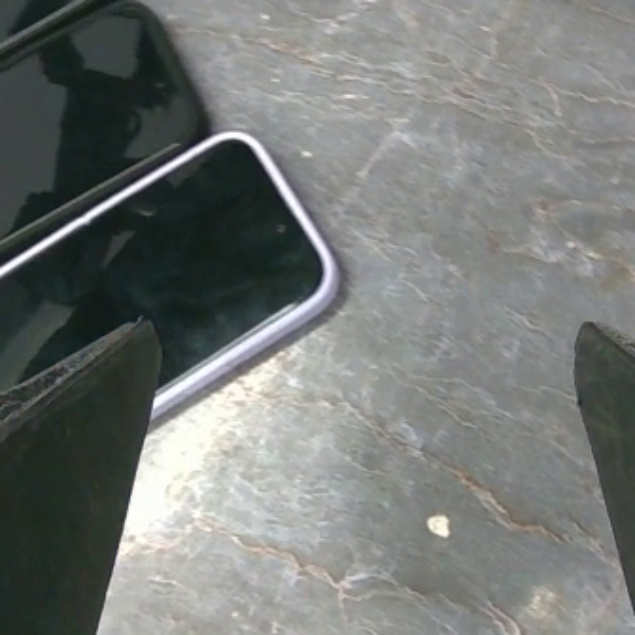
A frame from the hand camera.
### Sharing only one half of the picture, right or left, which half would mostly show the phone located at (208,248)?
left

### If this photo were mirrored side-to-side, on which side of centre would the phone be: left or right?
right

